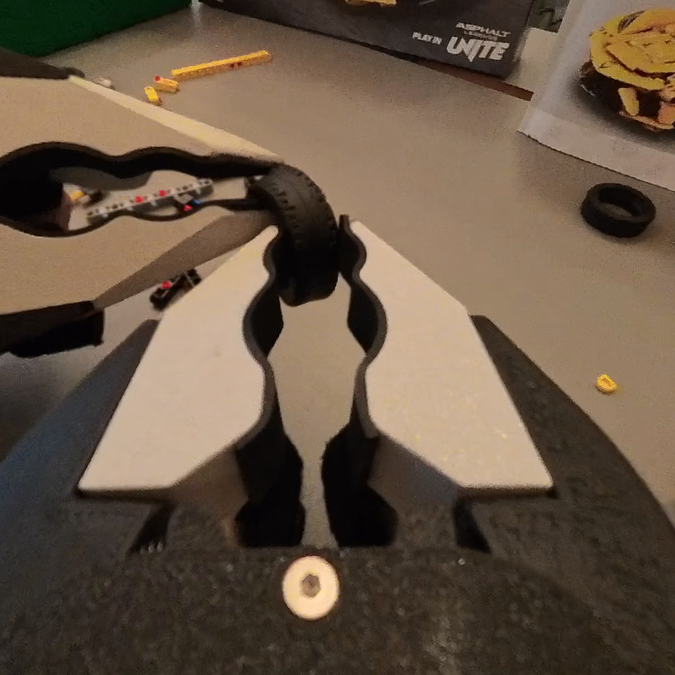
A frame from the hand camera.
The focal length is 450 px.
**How far away does point (608,292) sit from the point where this was shot? Roughly is fine.**
~28 centimetres

**Estimate how far from the lens the grey table near (451,179) is. Roughly is fine.**
~34 centimetres

**distance from camera to the small black rubber tyre near (296,202)? Roughly is fine.**
~12 centimetres

**How far back from the lens is point (322,294)? Roughly is fine.**
~14 centimetres

**I need to know which is nearer the camera, point (591,177) or point (128,99).**
point (128,99)

